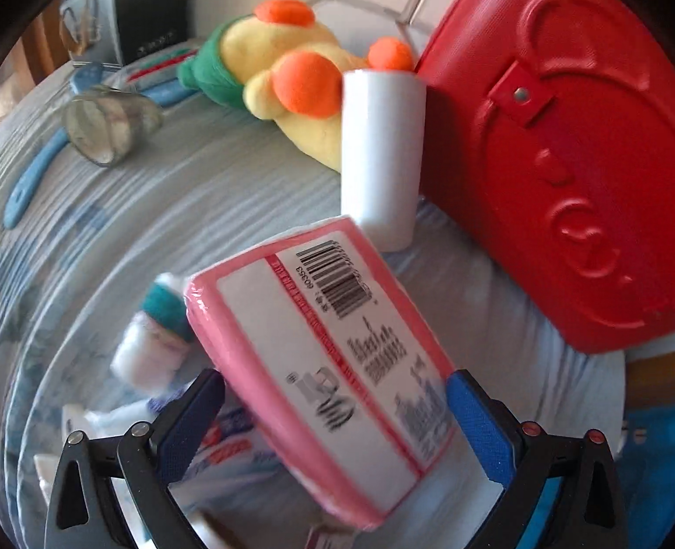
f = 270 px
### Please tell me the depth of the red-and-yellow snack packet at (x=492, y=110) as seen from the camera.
I can't find the red-and-yellow snack packet in this picture.

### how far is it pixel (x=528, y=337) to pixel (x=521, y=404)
The actual distance between pixel (x=528, y=337) and pixel (x=521, y=404) is close to 6.2 cm.

